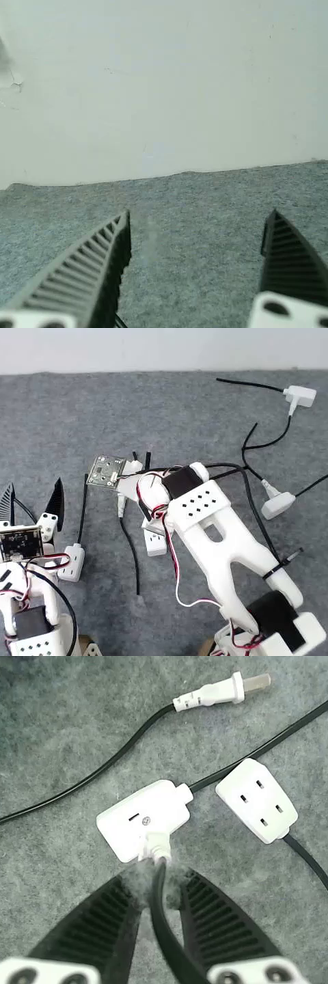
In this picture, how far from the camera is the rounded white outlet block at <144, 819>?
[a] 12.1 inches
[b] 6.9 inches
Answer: [b] 6.9 inches
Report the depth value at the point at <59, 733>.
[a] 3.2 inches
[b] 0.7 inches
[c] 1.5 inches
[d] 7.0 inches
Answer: [d] 7.0 inches
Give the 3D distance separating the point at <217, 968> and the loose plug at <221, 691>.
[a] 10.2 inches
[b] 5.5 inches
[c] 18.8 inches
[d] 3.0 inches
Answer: [b] 5.5 inches
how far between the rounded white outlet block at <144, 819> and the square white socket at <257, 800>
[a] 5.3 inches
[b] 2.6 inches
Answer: [b] 2.6 inches
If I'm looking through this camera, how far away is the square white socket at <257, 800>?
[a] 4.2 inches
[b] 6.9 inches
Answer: [b] 6.9 inches
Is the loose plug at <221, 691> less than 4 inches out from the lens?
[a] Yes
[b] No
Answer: [b] No
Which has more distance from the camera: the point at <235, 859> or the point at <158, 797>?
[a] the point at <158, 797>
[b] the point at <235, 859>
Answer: [b] the point at <235, 859>
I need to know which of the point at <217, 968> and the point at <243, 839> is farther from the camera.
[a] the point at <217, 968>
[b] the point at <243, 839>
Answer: [b] the point at <243, 839>
